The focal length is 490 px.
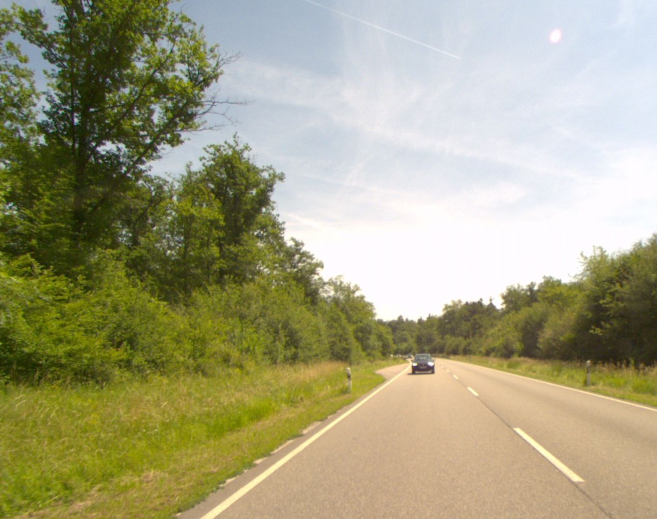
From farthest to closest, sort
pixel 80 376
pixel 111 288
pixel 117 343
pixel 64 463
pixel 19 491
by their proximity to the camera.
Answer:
pixel 111 288, pixel 117 343, pixel 80 376, pixel 64 463, pixel 19 491

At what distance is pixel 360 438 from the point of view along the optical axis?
950 centimetres

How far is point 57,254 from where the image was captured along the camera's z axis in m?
17.0

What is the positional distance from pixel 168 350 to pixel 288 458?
12.3m

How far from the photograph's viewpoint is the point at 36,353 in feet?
40.2

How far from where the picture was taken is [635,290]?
928 inches

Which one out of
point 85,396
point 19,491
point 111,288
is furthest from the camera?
point 111,288

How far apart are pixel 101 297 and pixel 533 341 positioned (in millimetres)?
44816

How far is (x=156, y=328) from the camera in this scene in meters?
19.0

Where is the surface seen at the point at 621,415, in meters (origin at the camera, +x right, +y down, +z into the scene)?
(7.13, 3.68, 10.37)

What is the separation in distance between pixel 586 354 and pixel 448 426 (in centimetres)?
2755

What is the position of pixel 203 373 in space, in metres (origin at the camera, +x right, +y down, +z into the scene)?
(-4.72, 4.57, 19.95)

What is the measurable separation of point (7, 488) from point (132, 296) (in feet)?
47.4

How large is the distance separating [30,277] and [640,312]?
27073mm

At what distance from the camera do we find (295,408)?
632 inches

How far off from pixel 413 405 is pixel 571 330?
29.5 meters

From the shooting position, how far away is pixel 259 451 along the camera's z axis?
8691mm

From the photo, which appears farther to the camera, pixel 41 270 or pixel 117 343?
pixel 117 343

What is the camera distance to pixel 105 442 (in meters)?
7.86

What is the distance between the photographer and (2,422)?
7.97 metres

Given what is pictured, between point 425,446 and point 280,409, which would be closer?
point 425,446

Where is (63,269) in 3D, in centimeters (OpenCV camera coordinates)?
(-797, 56, 1739)

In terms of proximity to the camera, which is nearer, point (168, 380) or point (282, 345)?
point (168, 380)
